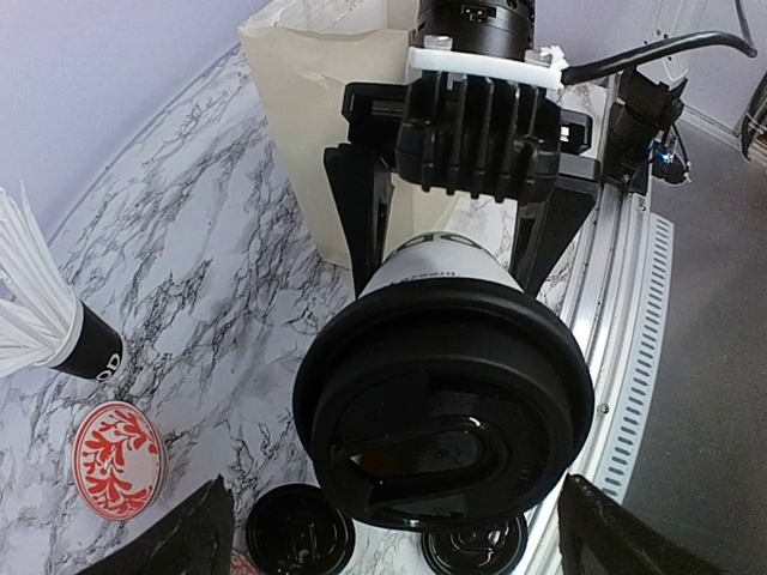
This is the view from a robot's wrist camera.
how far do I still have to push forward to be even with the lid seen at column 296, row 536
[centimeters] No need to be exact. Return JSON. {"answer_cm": 12}
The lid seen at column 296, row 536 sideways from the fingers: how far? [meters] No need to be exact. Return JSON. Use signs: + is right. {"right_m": -0.08}
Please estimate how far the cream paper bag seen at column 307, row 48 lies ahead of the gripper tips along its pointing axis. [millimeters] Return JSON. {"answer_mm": 177}
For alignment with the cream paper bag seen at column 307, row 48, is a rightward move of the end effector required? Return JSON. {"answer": false}
